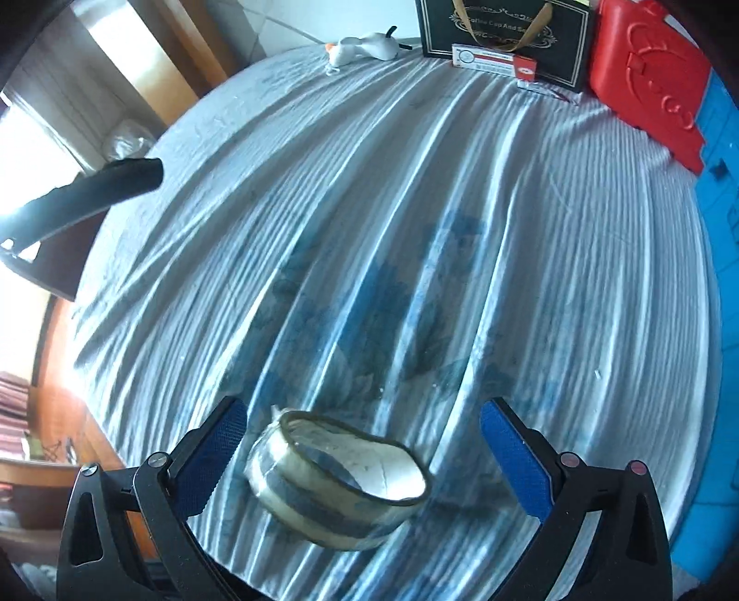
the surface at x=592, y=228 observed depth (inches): 7.8
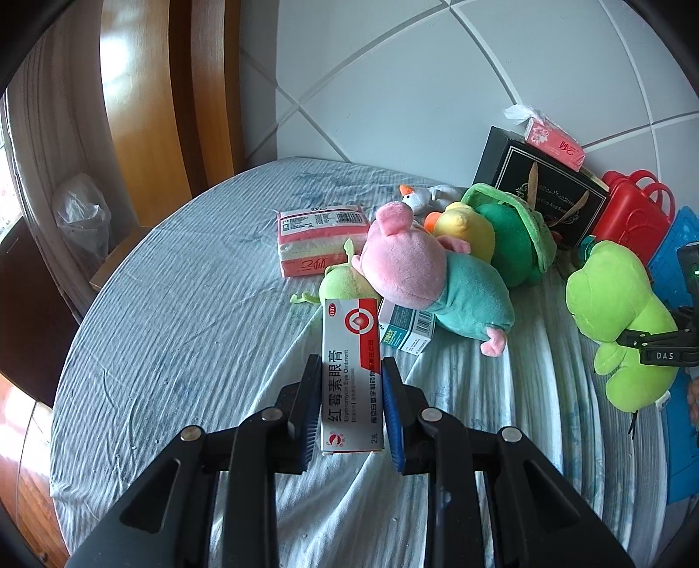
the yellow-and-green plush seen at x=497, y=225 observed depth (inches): 12.0
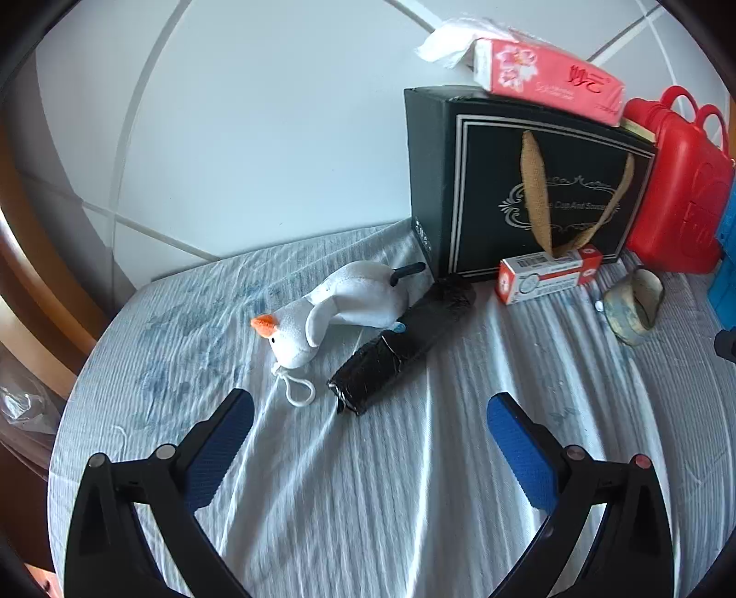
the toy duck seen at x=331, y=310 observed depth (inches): 8.4
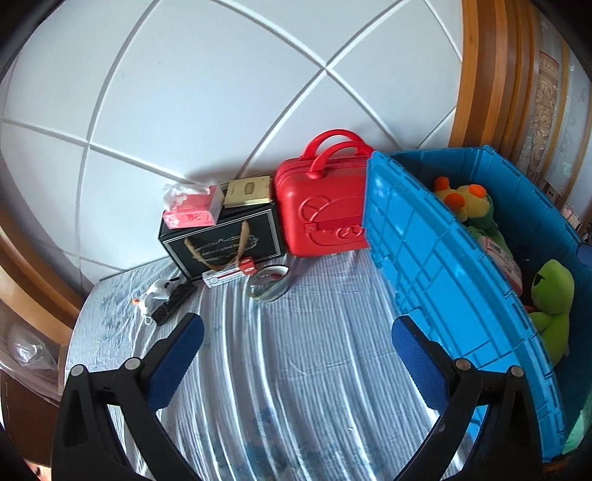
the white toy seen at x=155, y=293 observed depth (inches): 20.3
